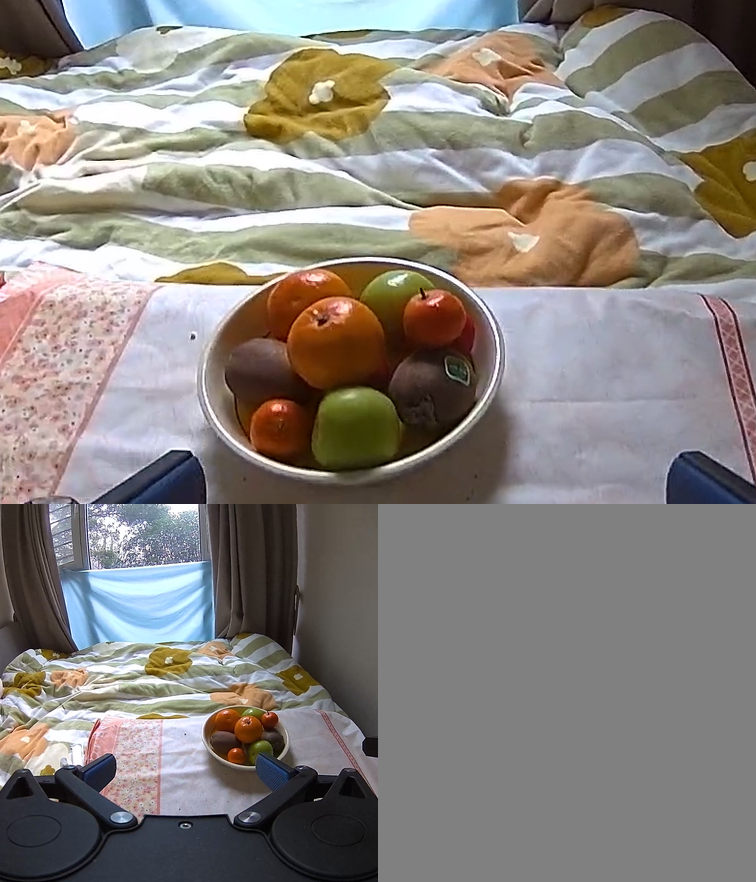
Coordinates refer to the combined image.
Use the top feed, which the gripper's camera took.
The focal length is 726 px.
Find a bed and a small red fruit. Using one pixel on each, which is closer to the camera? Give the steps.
Bed: pixel (324, 157), depth ≈ 106.3 cm
Small red fruit: pixel (436, 318), depth ≈ 45.3 cm
Comparison: 45.3 < 106.3
Answer: small red fruit
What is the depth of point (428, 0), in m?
1.611
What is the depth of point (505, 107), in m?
1.144
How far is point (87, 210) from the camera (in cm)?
102.5
